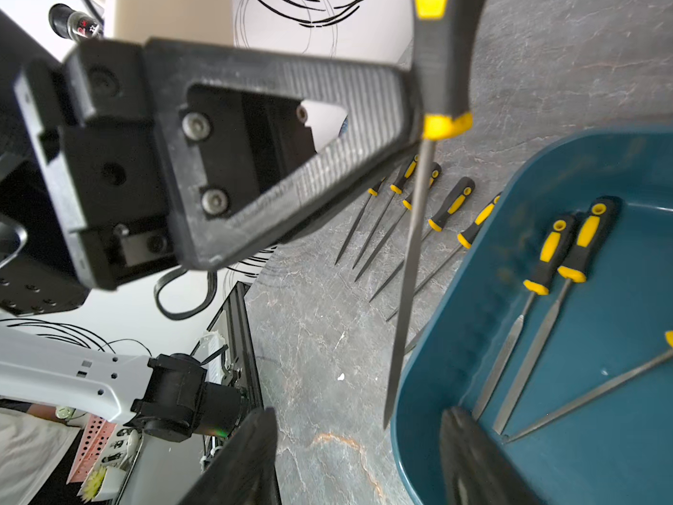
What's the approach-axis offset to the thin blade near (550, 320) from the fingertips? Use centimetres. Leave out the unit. 12.2
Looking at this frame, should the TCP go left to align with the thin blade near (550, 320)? no
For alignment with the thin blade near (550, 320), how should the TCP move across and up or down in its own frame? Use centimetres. right: 13.7, down: 6.3
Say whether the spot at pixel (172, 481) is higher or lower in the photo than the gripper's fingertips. lower
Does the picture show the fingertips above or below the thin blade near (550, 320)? below
